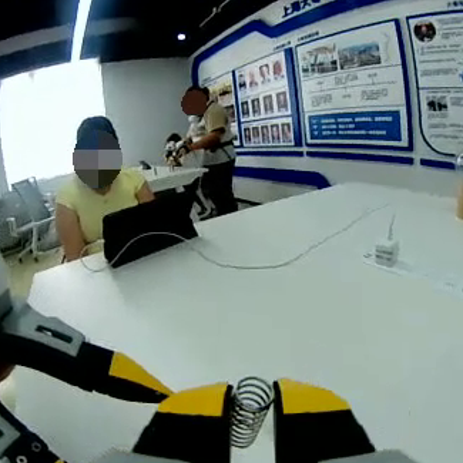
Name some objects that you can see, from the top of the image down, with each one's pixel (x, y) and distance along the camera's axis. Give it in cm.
1. black laptop: [141, 230], 62.2 cm
2. white power adapter: [385, 252], 46.7 cm

